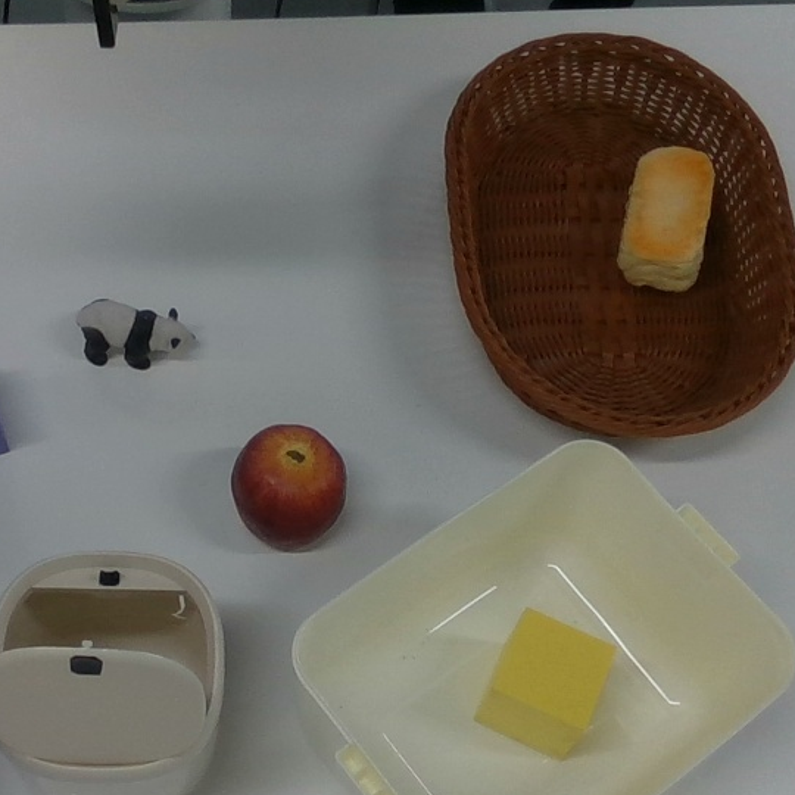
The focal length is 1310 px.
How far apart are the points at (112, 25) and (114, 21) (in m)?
0.003
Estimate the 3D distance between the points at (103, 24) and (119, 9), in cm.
1.1
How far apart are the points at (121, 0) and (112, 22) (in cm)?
1.1
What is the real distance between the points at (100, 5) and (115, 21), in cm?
1.5
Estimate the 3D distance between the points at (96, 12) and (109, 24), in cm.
1.3
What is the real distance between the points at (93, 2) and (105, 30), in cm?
1.7
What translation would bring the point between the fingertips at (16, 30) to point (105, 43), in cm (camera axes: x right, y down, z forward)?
4.6, 1.1, -1.2
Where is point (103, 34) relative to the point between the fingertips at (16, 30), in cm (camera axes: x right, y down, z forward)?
4.6, 0.8, -1.7
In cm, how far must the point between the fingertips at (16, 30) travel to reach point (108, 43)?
5.0
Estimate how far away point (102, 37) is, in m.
0.65
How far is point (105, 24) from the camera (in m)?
0.64
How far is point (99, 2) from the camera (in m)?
0.63
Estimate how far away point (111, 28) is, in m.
0.65
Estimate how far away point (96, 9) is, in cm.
63.4
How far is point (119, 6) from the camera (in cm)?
64.4
